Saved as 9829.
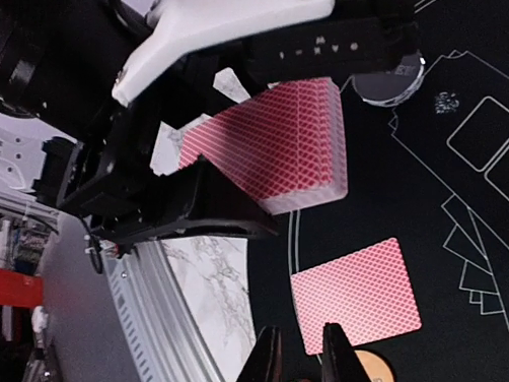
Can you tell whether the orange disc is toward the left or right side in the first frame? right
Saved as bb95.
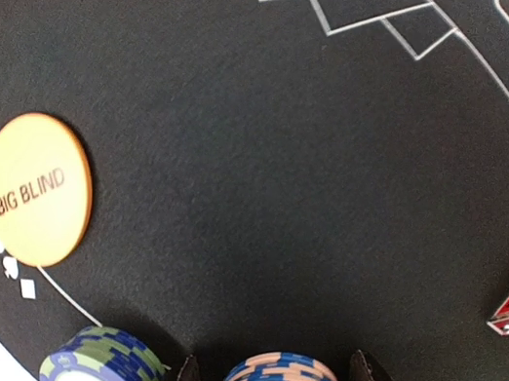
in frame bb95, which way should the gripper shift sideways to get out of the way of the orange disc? right
